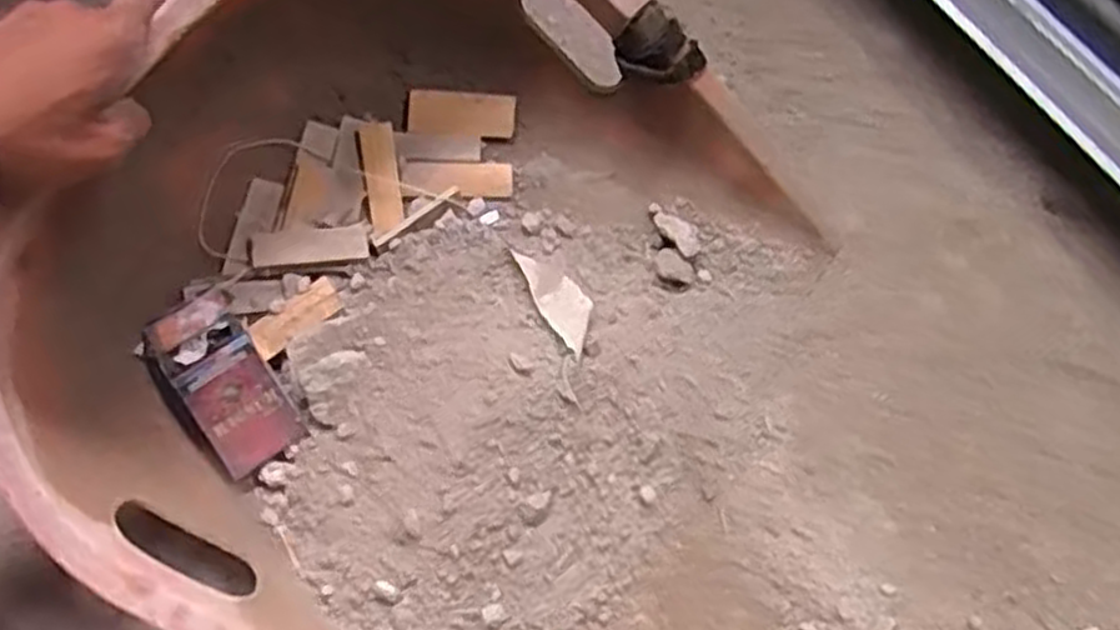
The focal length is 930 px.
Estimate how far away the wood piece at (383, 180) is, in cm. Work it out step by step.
Edges: (372, 121), (388, 232)
Actual size ≈ 7.2 cm
Apparent size = √((388 − 372)² + (232 − 121)²) = 112 px
Depth = focal length × actual size ÷ apparent size = 930 × 7.2 ÷ 112 = 59.8 cm
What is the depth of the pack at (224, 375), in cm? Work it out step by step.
Edges: (169, 311), (269, 462)
Actual size ≈ 10.7 cm
Apparent size = √((269 − 169)² + (462 − 311)²) = 181 px
Depth = focal length × actual size ÷ apparent size = 930 × 10.7 ÷ 181 = 55.0 cm
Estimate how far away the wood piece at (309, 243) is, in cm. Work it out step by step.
Edges: (250, 249), (369, 243)
Actual size ≈ 7.4 cm
Apparent size = √((369 − 250)² + (249 − 243)²) = 119 px
Depth = focal length × actual size ÷ apparent size = 930 × 7.4 ÷ 119 = 57.8 cm
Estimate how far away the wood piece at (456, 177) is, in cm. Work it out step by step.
Edges: (400, 180), (513, 180)
Actual size ≈ 7.3 cm
Apparent size = 513 − 400 = 113 px
Depth = focal length × actual size ÷ apparent size = 930 × 7.3 ÷ 113 = 60.1 cm
